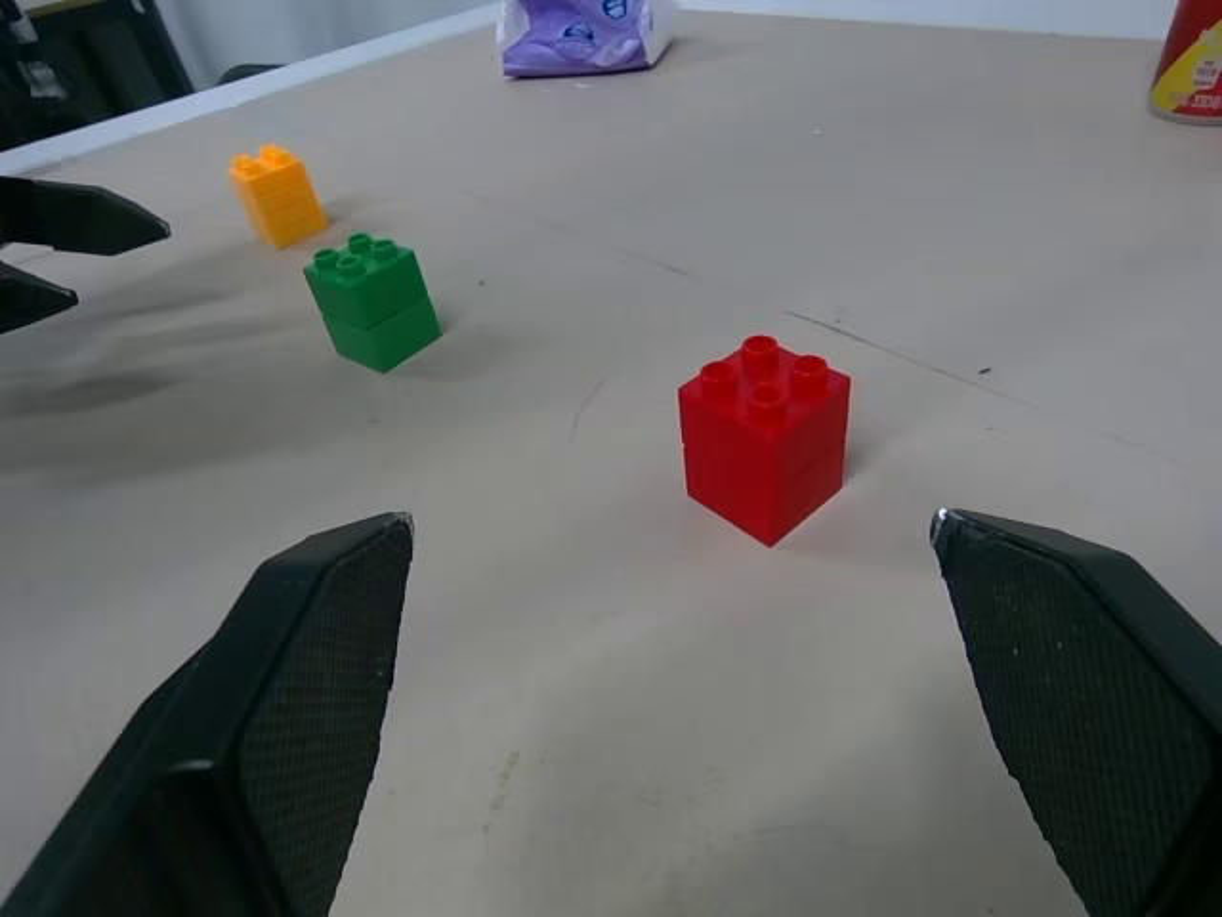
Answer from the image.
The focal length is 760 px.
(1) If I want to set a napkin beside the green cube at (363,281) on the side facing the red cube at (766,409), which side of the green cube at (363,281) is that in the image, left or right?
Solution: right
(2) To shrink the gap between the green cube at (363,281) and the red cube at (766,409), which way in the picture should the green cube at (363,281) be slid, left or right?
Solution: right
